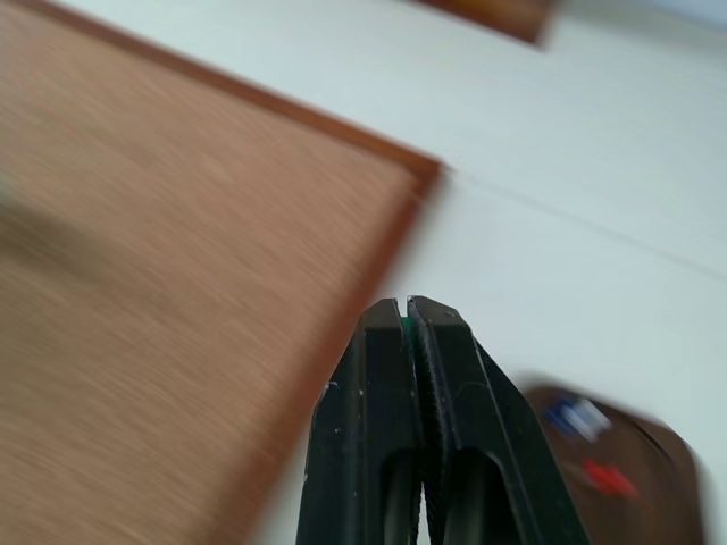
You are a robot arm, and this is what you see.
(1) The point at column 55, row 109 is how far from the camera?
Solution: 10.1 in
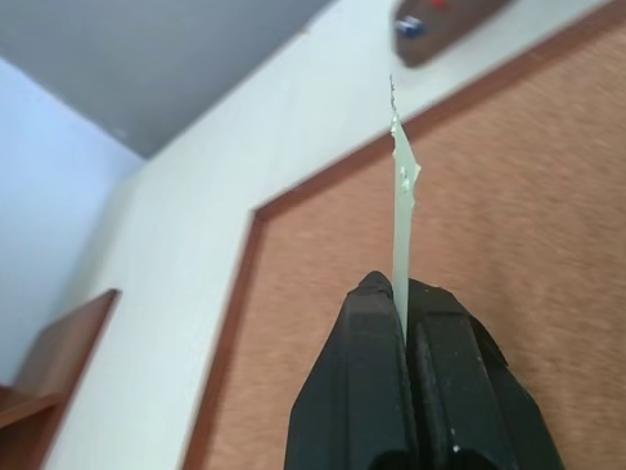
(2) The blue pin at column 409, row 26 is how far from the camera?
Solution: 12.7 in
